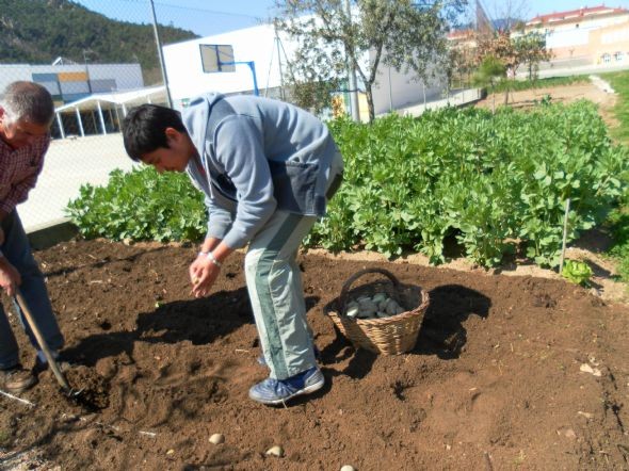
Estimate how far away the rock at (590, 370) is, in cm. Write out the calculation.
Opposite edges: (579, 366), (602, 374)
Physical span ≈ 13.0 cm
Span in pixels = √((602 − 579)² + (374 − 366)²) = 24 px
Focal length ≈ 520 px
Distance = focal length × physical span / span in pixels = 520 × 13.0 / 24 = 281.7 cm
